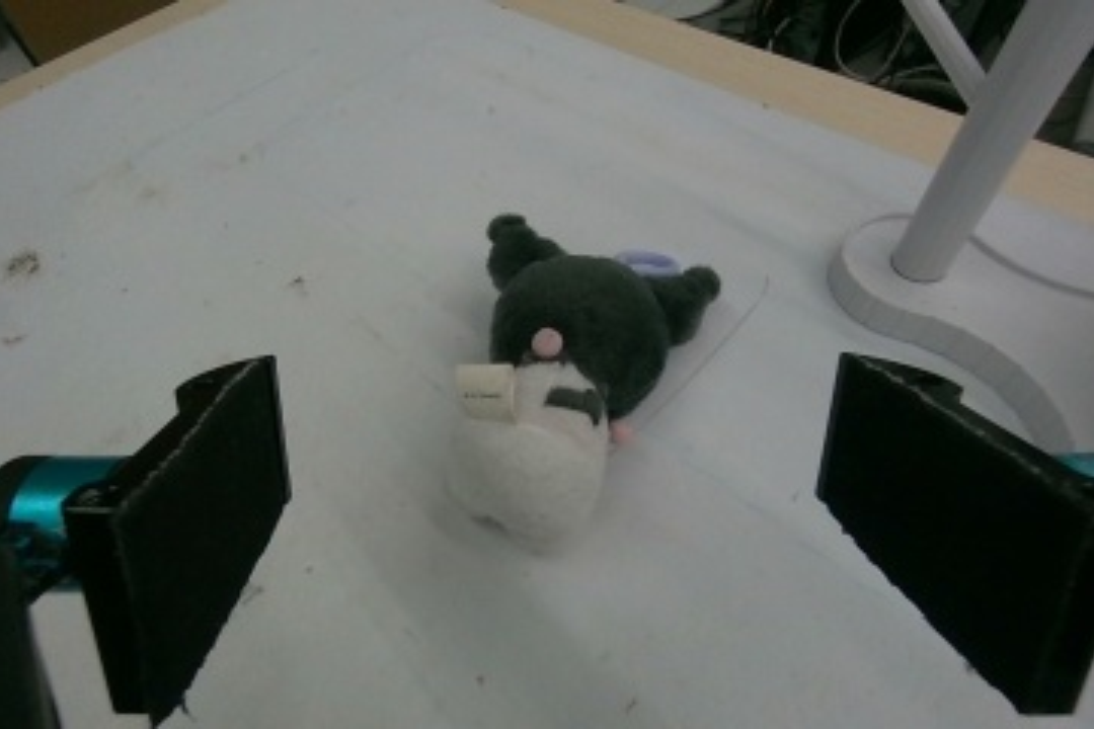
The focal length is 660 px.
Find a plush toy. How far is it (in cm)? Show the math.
Location: (594, 317)
Opposite edges: (526, 542), (603, 261)
Apparent span = √((603 − 526)² + (542 − 261)²) = 291 px
Real span ≈ 9.6 cm
Distance from the camera = focal length × real span ÷ apparent span = 660 × 9.6 ÷ 291 = 21.8 cm
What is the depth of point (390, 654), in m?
0.203
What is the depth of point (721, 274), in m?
0.284
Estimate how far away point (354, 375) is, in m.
0.271
